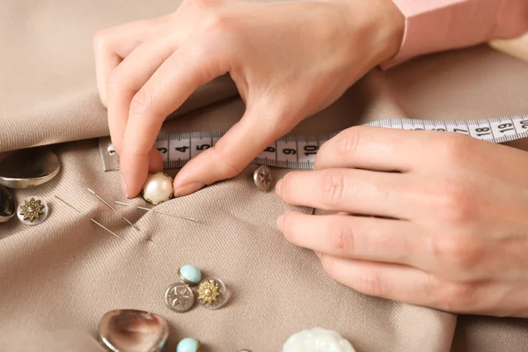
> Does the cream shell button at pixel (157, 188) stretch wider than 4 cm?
No.
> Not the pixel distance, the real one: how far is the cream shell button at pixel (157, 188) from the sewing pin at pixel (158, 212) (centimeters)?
1.2 cm.
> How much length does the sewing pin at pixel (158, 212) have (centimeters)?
3.4 cm.
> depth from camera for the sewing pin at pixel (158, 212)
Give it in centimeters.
30.1 cm.
